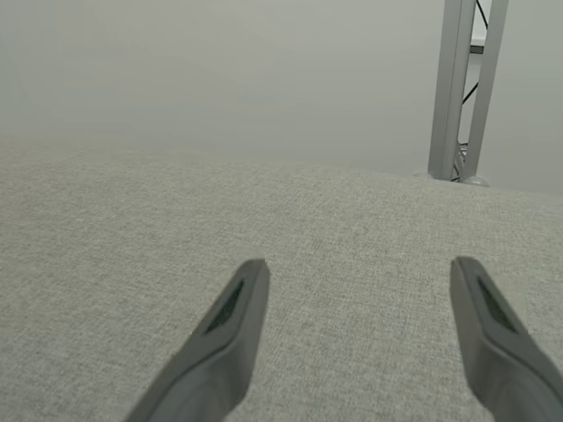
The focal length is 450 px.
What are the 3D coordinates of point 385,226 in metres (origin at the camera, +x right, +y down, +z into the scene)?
(0.056, 0.009, 0.243)

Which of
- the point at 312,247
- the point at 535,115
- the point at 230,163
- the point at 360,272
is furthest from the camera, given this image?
the point at 535,115

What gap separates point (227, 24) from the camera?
2.048ft

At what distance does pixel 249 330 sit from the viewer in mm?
89

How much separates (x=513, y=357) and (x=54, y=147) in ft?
1.311

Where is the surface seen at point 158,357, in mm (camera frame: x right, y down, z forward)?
(-43, 52, 166)

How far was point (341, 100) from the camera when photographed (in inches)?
24.02

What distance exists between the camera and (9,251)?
237mm

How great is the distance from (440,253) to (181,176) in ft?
0.612

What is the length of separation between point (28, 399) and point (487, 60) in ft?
1.795

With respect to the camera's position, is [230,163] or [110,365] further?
[230,163]

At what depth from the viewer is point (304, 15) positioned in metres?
0.577

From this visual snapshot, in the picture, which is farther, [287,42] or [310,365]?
[287,42]

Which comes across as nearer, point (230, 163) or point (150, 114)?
point (230, 163)

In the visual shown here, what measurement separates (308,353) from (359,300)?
36mm

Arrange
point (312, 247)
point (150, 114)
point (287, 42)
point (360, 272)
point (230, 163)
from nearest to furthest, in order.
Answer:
1. point (360, 272)
2. point (312, 247)
3. point (230, 163)
4. point (287, 42)
5. point (150, 114)

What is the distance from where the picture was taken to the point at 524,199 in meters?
0.277

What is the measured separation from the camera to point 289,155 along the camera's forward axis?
26.80 inches

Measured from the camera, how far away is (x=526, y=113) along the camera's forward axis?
1.728 feet

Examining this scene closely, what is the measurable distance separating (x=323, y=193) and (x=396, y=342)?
14.2cm

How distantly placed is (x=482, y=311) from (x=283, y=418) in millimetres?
84

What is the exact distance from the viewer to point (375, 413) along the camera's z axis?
13.7 centimetres

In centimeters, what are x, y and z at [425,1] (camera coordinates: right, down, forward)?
(16.5, -24.3, 51.2)
